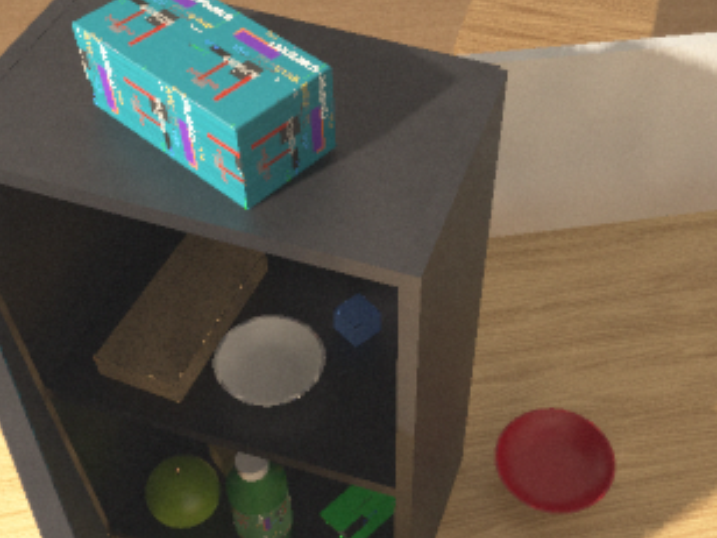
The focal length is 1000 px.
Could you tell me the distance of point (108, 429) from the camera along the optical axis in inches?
37.69

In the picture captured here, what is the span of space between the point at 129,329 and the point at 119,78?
27.4cm

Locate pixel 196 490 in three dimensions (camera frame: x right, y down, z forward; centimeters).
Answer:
(-15.7, 21.5, 97.9)

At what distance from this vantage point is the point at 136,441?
1023 mm

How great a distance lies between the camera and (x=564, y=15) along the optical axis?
2.384m

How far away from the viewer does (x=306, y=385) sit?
0.812 meters

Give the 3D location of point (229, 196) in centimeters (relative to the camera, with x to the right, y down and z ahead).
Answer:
(-7.6, -4.3, 61.1)

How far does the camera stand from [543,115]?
1251 mm

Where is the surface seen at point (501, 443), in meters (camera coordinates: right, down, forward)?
(0.154, 0.188, 1.059)

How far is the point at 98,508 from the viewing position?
0.987 m

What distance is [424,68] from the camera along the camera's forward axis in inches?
27.26

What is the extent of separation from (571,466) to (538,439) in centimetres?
4.7

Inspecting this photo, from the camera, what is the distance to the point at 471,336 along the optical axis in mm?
874

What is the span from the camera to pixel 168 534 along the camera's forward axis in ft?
3.329
